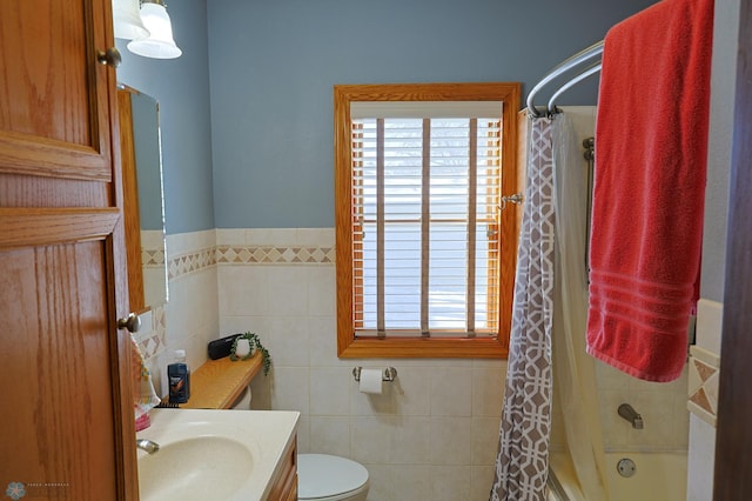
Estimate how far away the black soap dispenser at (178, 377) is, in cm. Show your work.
Endpoints: (177, 349), (180, 405)
True size ≈ 19.6 cm
Size in the image = sqrt((180 - 177)^2 + (405 - 349)^2) = 56 px
Focal length ≈ 440 px
Depth = focal length * true size / size in the image = 440 * 19.6 / 56 = 154.0 cm
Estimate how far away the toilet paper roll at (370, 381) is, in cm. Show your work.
Endpoints: (370, 368), (370, 393)
True size ≈ 12.1 cm
Size in the image = 393 - 368 = 25 px
Depth = focal length * true size / size in the image = 440 * 12.1 / 25 = 213.0 cm
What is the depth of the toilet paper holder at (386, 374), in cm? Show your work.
Endpoints: (352, 373), (397, 373)
True size ≈ 22.5 cm
Size in the image = 397 - 352 = 45 px
Depth = focal length * true size / size in the image = 440 * 22.5 / 45 = 220.0 cm
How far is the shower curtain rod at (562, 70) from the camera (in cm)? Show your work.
Endpoints: (527, 111), (604, 42)
True size ≈ 31.1 cm
Size in the image = sqrt((604 - 527)^2 + (111 - 42)^2) = 103 px
Depth = focal length * true size / size in the image = 440 * 31.1 / 103 = 132.9 cm
